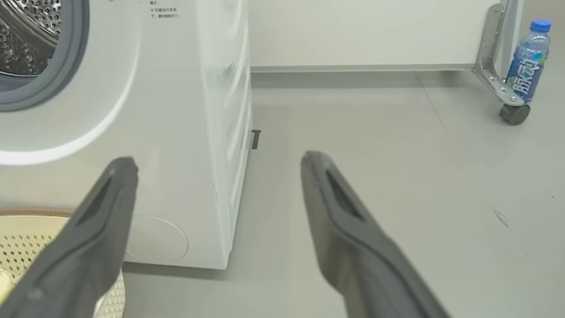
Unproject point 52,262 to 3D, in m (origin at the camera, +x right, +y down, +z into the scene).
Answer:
(-0.042, 0.019, 0.073)

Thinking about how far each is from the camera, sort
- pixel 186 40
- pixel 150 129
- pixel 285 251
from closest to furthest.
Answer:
pixel 186 40 → pixel 150 129 → pixel 285 251

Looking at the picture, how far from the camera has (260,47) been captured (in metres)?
1.082

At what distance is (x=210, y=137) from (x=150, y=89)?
90 mm

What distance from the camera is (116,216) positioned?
0.086 meters

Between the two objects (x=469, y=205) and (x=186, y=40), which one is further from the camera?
(x=469, y=205)

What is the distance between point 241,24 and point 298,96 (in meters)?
0.423

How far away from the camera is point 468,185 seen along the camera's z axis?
2.771 feet

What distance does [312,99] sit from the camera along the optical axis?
3.668 feet

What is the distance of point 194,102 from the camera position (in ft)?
1.506

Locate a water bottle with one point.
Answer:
[525, 60]

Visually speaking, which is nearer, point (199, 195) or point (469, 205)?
point (199, 195)

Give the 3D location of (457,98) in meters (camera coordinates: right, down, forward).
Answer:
(0.435, -0.155, 1.111)

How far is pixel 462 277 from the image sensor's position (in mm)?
678

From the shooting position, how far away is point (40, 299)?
0.066 metres

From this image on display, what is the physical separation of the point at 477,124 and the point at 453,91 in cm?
16.3

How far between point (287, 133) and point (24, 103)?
602mm

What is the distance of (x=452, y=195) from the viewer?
820mm
